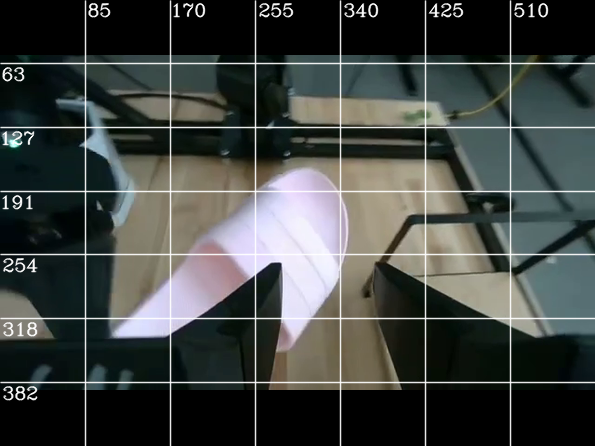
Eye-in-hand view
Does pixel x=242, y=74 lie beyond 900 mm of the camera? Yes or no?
no
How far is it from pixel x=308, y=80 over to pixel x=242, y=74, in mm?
1962
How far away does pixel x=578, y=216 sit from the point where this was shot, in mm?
293
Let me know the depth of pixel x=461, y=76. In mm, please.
2447
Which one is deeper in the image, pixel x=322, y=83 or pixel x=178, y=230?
pixel x=322, y=83
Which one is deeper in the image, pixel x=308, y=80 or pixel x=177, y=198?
pixel x=308, y=80
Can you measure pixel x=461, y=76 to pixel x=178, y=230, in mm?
2762
